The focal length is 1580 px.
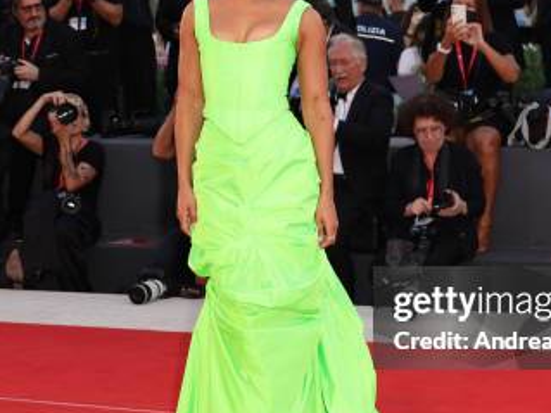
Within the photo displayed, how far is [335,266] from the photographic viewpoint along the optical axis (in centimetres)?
701

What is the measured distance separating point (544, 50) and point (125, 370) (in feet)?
10.9

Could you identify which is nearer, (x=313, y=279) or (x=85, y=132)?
(x=313, y=279)

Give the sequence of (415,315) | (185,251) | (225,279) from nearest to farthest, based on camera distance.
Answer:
1. (225,279)
2. (415,315)
3. (185,251)

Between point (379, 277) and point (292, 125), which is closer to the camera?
point (292, 125)

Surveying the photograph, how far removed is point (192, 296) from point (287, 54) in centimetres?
342

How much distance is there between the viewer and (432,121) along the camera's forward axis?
6.84 m

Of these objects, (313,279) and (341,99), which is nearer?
(313,279)

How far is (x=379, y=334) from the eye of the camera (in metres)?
6.12

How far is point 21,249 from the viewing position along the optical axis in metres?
7.91

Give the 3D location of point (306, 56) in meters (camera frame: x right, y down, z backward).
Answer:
(0.08, -0.37, -3.91)

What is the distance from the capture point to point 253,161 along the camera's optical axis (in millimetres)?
3902

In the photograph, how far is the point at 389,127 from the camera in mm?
7084

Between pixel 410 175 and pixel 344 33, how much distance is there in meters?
0.79

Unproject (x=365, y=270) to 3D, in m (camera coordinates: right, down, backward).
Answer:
(0.41, 0.29, -7.29)

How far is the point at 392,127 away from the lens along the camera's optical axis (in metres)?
7.40

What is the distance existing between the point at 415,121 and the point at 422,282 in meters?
0.80

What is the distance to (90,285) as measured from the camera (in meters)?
8.00

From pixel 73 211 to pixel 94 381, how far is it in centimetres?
234

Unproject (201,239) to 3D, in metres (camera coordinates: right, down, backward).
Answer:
(-0.19, 0.08, -3.98)

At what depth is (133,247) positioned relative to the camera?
7.99 metres

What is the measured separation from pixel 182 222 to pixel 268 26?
1.84 ft

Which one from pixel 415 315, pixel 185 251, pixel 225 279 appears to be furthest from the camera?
pixel 185 251
